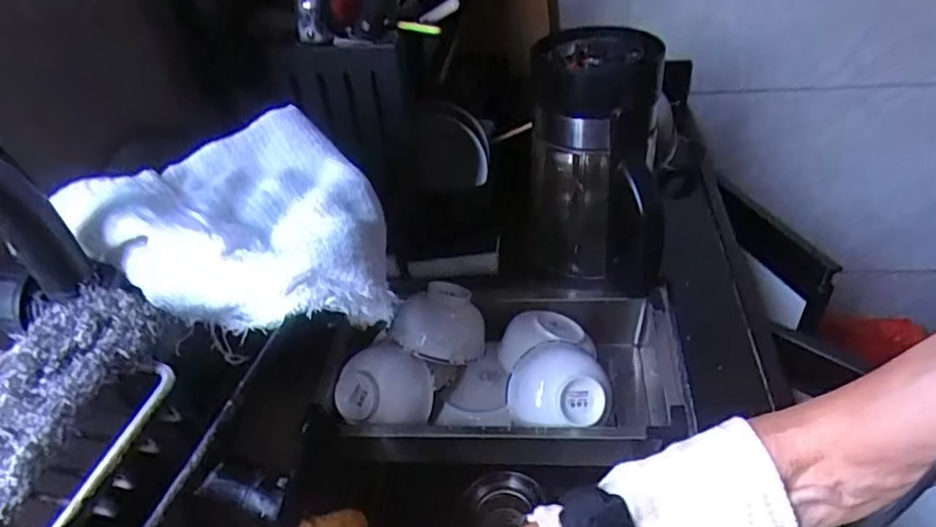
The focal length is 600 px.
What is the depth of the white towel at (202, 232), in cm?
36.7
